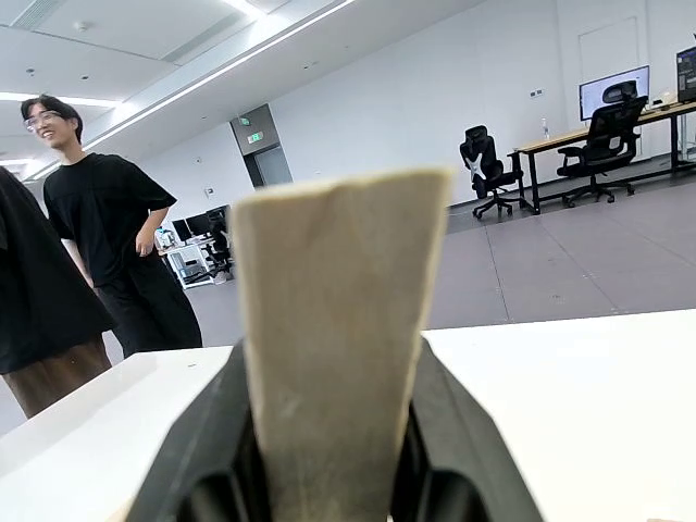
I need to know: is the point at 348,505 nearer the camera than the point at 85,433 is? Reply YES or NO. YES
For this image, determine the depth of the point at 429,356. 0.072 m
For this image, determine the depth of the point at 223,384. 0.065 m
